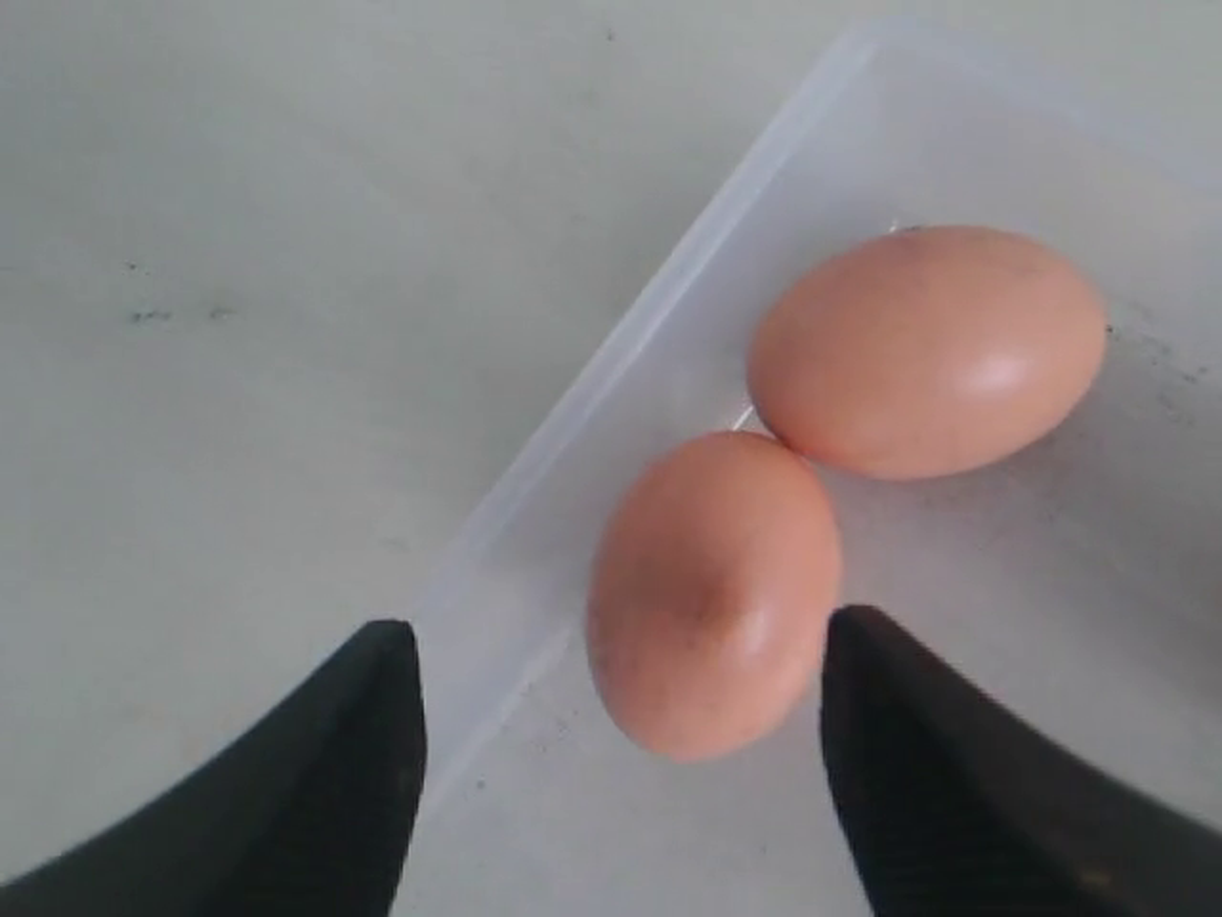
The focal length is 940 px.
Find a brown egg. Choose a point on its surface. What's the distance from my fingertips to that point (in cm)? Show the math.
Where the fingertips would meet: at (620, 687), depth ≈ 12.0 cm
Brown egg: at (715, 583), depth ≈ 14.5 cm
Forward = object depth - fingertip depth = 14.5 - 12.0 = 2.5 cm
Right of the fingertips ≈ 1.5 cm
Down from the fingertips ≈ -0.9 cm
Total distance = √(forward² + right² + down²) = √(2.5² + 1.5² + (-0.9)²) = 3.1 cm
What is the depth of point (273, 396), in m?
0.245
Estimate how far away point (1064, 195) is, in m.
0.188
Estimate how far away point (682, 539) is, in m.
0.150
